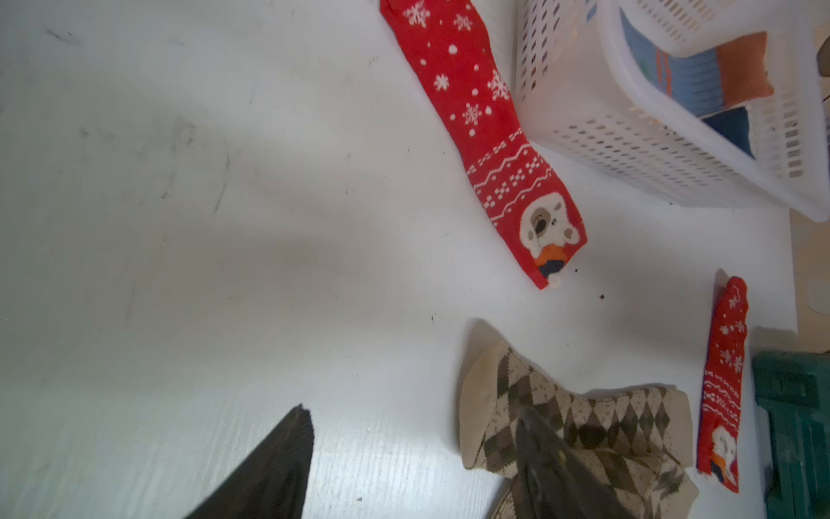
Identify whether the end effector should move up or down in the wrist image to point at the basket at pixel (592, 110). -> Up.
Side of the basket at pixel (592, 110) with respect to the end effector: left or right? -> Right.
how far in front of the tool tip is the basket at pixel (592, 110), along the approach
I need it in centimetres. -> 14.5 centimetres.
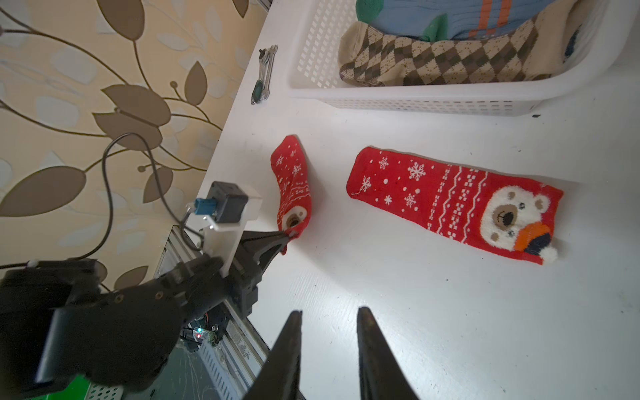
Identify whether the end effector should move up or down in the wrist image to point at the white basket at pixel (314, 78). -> Up.
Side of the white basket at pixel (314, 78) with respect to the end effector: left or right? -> Left.
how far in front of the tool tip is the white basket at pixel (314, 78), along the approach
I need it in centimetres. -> 34.6 centimetres.
